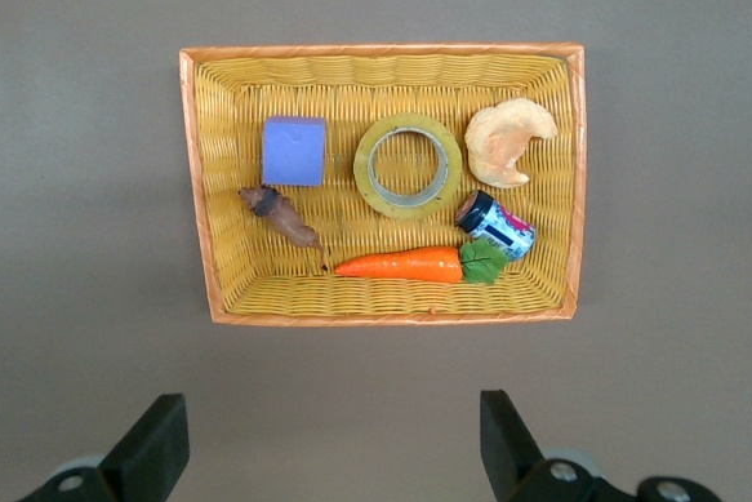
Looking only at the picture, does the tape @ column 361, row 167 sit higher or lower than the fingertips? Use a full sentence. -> In the picture, the tape @ column 361, row 167 appears higher than the fingertips.
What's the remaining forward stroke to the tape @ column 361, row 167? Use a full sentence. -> The axial distance from the jaws to the tape @ column 361, row 167 is 36.5 centimetres.
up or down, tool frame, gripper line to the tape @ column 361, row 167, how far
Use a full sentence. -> In the gripper frame, the vertical correction needed to align with the tape @ column 361, row 167 is 7.0 centimetres up.
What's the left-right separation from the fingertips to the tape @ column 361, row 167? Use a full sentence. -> I need to move sideways to line up with the tape @ column 361, row 167, and the move is 0.8 centimetres to the right.
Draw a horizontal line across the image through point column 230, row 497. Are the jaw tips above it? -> Yes.
